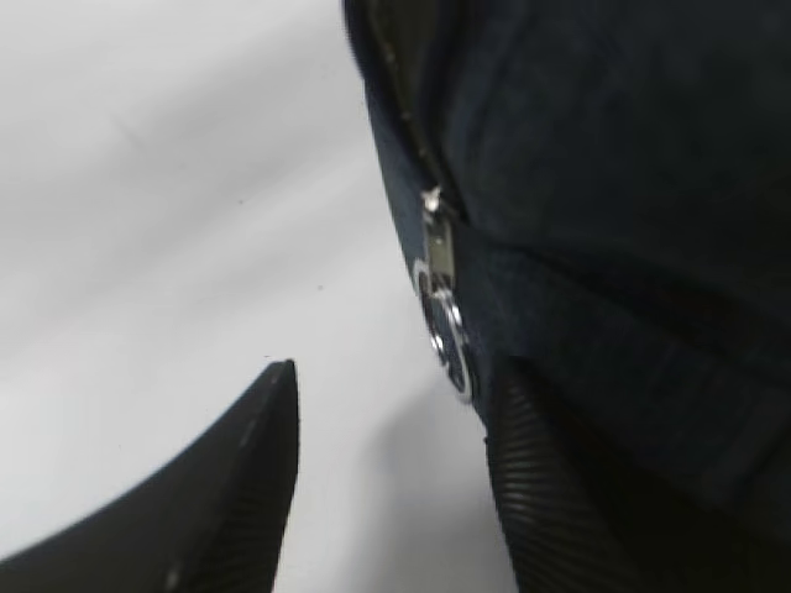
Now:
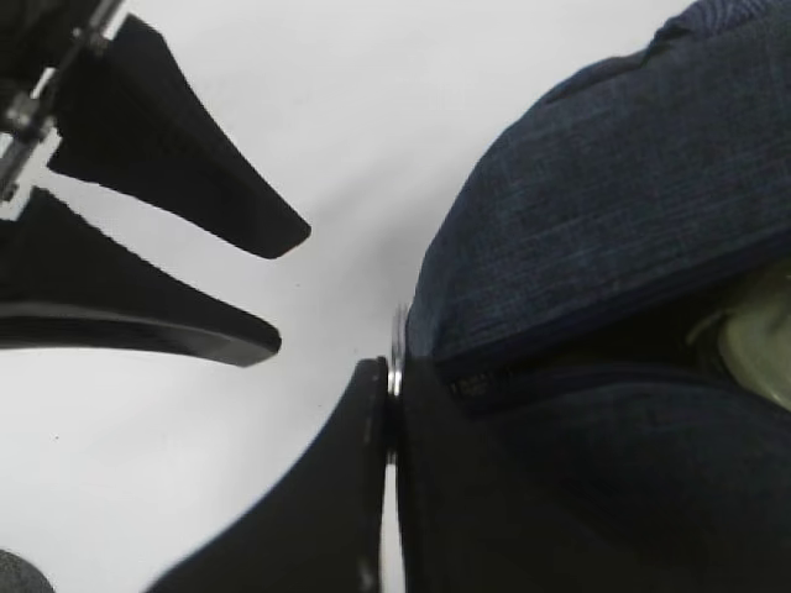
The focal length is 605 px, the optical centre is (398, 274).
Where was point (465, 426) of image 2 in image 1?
on the gripper
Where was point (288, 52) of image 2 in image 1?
out of view
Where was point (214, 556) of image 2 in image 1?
on the gripper
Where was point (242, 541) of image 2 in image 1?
on the gripper
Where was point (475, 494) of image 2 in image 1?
on the gripper
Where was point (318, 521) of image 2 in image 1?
on the gripper
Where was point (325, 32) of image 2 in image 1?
out of view
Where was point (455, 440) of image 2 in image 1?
on the gripper
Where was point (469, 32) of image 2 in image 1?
out of view
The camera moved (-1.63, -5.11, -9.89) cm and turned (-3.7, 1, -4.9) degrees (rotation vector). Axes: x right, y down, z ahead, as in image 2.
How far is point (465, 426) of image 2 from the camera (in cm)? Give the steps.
In image 1: it moves with the camera, so can't triangulate
Estimated depth ≈ 9.1 cm
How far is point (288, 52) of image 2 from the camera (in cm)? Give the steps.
In image 1: out of view, so can't triangulate
Estimated depth ≈ 47.4 cm
